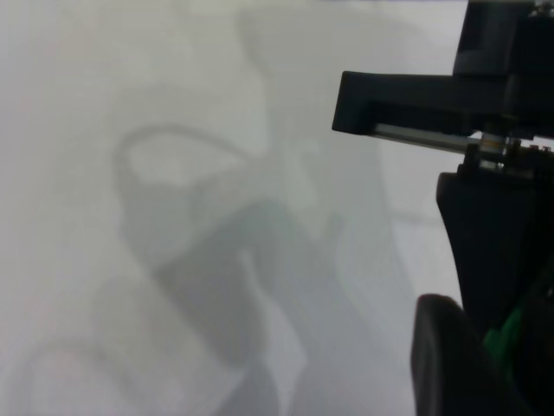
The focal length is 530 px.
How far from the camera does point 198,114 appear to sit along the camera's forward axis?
254mm

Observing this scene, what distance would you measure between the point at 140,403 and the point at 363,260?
4.47 inches

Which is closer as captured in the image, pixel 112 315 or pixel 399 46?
pixel 112 315

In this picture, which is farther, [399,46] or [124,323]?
[399,46]

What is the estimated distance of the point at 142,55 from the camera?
25.8cm

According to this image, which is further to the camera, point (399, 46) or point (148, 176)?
point (399, 46)

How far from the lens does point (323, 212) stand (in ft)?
0.819

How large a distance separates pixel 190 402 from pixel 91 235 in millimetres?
75

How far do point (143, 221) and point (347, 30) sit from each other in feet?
0.569

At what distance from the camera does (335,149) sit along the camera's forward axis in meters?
0.269

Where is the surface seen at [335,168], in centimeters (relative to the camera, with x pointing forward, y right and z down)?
(26.4, 2.6, -2.3)

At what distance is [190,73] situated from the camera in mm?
263

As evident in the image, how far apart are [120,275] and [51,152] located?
0.200 feet

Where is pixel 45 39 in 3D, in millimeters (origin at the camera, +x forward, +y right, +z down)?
(243, -108, -80)

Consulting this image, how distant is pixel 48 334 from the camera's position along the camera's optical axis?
19.1 centimetres

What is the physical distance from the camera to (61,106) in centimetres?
23.2

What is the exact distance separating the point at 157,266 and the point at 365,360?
95 mm

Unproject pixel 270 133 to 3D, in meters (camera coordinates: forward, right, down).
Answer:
(0.261, -0.006, -0.040)

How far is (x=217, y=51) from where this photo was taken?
10.81 inches

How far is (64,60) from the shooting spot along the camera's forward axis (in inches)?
9.54
